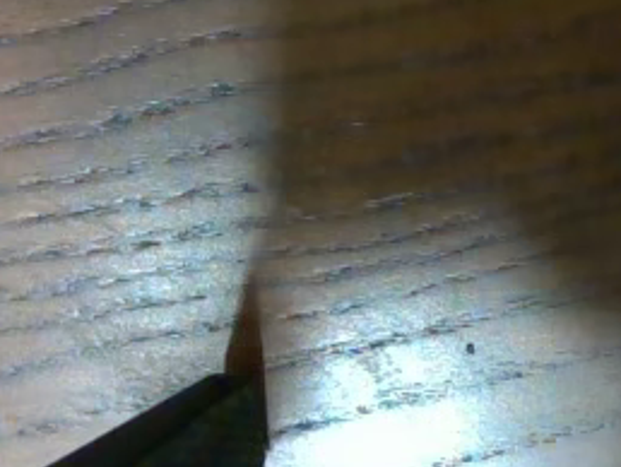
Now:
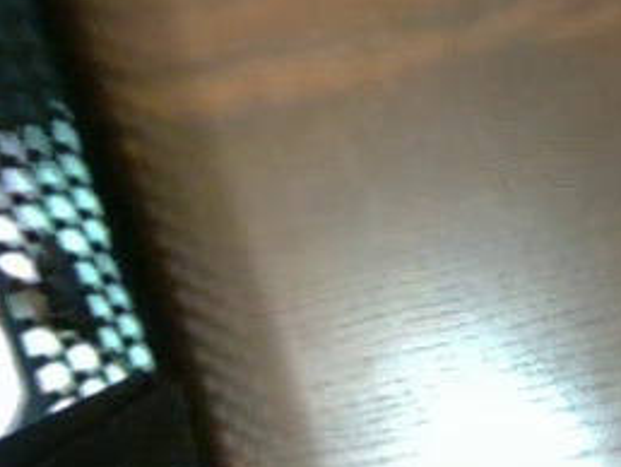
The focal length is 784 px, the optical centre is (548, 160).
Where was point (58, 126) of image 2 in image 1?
out of view
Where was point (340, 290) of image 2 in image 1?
out of view
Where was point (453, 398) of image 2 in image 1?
out of view
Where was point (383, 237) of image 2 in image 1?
out of view
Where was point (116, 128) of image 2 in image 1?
out of view
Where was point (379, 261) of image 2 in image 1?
out of view
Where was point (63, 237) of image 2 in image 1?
out of view
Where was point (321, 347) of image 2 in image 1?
out of view
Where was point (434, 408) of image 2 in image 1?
out of view
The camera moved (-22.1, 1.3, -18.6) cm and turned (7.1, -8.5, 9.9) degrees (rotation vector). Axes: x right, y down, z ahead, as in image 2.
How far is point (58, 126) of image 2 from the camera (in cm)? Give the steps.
Match in image 1: out of view, so can't triangulate
Estimated depth ≈ 27.9 cm
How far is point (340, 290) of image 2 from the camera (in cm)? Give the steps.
Match in image 1: out of view, so can't triangulate
Estimated depth ≈ 30.5 cm
